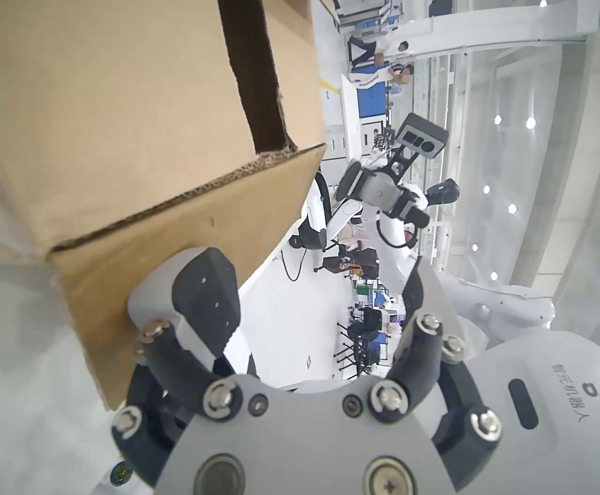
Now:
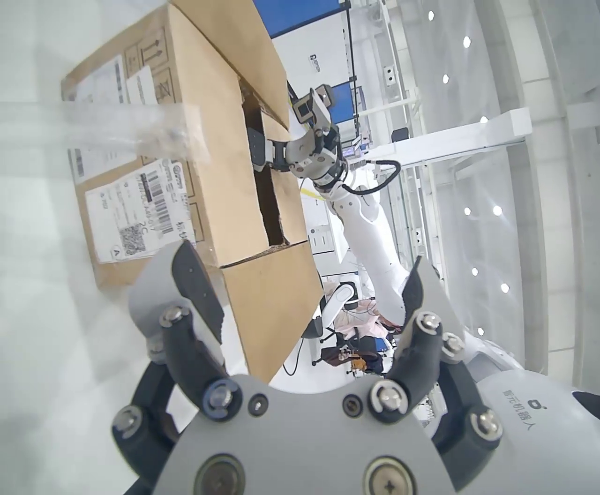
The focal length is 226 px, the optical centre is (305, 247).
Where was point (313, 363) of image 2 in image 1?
[315, 269]
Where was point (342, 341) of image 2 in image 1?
[344, 252]
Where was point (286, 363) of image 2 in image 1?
[289, 268]
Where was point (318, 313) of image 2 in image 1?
[323, 226]
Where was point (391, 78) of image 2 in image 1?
out of view
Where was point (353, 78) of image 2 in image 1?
out of view
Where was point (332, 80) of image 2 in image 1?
out of view
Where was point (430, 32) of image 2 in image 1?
out of view
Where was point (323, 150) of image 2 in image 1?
out of view
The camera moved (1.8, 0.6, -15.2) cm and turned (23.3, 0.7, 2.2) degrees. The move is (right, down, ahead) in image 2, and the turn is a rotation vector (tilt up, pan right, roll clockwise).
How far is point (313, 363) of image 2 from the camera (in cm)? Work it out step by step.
In image 1: (315, 269)
Lens distortion: small
With the camera's turn undone = (315, 269) rotated by (-23.3, -0.7, -2.2) degrees = (316, 371)
Shift in y = 371 − 363 = 8 px, too small to triangulate
Depth ≈ 268.5 cm
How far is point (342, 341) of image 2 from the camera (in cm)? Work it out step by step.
In image 1: (344, 252)
Lens distortion: small
With the camera's turn undone = (344, 252) rotated by (-23.3, -0.7, -2.2) degrees = (347, 348)
Shift in y = 348 − 341 = 7 px, too small to triangulate
Depth ≈ 268.3 cm
